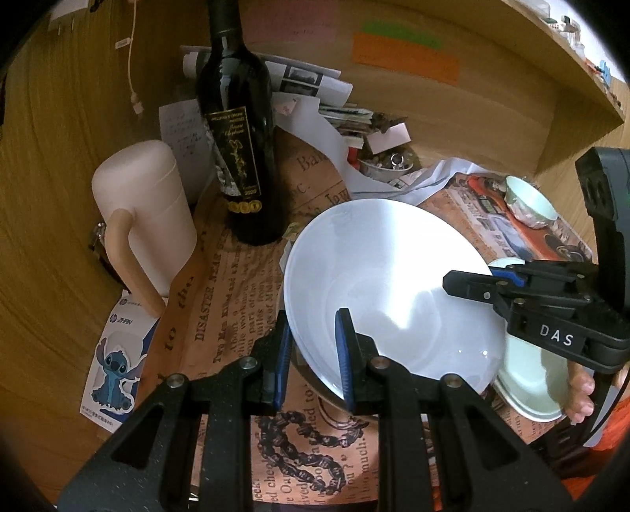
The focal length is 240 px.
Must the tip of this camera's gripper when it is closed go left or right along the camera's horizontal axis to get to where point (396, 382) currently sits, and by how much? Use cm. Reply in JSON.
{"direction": "right", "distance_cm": 2.6}

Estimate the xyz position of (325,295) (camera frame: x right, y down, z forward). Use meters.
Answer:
(0.007, 0.027, 0.157)

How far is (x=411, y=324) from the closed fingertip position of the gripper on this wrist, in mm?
76

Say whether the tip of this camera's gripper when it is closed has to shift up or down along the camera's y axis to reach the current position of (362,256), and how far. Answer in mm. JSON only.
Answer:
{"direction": "up", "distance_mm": 33}

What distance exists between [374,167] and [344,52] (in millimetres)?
212

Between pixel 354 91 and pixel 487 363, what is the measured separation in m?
0.426

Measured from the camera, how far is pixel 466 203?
0.372 metres

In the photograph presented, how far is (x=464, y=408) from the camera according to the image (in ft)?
0.170

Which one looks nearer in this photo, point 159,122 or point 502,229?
point 159,122

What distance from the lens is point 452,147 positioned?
0.413 meters

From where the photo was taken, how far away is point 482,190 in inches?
17.02

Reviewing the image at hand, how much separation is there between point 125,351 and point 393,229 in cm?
24.5

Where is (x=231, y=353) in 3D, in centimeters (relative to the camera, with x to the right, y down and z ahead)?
(-7.1, 8.5, 18.4)

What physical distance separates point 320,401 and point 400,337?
0.075 m

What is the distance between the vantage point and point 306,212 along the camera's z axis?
30.2 centimetres

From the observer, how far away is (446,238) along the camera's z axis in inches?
6.44

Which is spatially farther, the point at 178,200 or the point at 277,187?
the point at 277,187

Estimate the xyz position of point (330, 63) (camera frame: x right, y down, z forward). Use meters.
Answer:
(0.026, -0.319, 0.312)

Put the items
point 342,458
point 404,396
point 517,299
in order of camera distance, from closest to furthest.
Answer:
point 404,396
point 517,299
point 342,458

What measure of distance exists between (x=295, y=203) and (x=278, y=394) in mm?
254

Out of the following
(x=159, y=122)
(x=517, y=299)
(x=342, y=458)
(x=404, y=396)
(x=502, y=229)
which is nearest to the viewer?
(x=404, y=396)

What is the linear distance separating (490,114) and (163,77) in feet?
1.885

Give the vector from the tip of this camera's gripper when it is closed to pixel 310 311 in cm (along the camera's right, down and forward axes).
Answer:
(-0.3, 0.0, 1.2)

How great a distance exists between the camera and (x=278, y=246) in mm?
273

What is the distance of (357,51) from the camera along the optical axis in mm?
293

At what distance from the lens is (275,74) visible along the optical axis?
22.6cm

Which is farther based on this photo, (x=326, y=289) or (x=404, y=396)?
(x=326, y=289)
